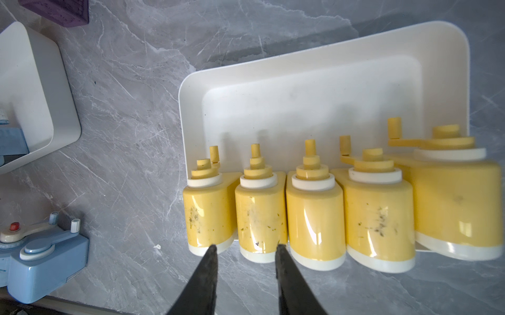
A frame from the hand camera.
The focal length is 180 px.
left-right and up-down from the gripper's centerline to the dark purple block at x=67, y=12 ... Left: 27.6 cm, then up: 14.8 cm.
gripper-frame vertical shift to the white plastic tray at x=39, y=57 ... Up: 9.1 cm.
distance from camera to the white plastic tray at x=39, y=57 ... 28.5 cm.
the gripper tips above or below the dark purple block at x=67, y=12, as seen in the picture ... Below.
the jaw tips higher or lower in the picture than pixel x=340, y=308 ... Higher.
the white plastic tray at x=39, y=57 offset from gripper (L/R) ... Left: 33.8 cm.
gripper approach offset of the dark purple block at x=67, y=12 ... 26.5 cm.
